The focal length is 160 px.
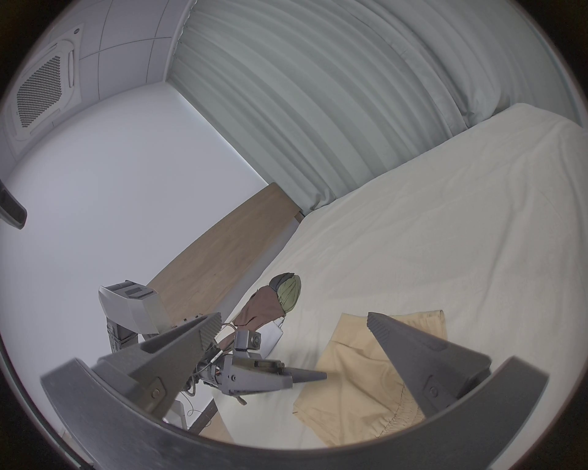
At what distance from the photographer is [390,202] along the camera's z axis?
63.6 centimetres

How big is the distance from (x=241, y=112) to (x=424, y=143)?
4.786 ft

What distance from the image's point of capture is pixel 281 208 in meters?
1.468

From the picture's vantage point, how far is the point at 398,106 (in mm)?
683

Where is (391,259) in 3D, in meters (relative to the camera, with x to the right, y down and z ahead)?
(0.268, 0.066, 0.389)

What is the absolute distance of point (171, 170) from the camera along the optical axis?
1.041 metres

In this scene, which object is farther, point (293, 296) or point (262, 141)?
point (262, 141)

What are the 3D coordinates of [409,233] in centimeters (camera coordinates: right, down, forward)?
(34.5, -0.8, 40.9)

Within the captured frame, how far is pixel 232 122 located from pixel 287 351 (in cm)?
171.6

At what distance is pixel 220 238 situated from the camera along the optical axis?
1070 millimetres

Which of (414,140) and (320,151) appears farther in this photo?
(320,151)

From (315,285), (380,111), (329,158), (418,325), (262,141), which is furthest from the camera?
(262,141)

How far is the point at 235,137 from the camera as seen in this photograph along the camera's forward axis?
1.325 m

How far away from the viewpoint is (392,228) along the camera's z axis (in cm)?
48.9

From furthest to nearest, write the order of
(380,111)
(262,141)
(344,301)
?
(262,141) → (380,111) → (344,301)

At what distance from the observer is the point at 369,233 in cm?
57.4

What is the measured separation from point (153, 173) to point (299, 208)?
134.0cm

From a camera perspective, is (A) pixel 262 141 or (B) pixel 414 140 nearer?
(B) pixel 414 140

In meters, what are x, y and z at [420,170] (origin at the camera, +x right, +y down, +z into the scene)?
(0.632, -0.322, 0.627)

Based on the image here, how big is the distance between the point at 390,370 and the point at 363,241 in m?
0.440

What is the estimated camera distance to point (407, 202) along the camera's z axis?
20.78 inches

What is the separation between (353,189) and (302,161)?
486mm

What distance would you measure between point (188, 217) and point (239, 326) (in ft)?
2.824
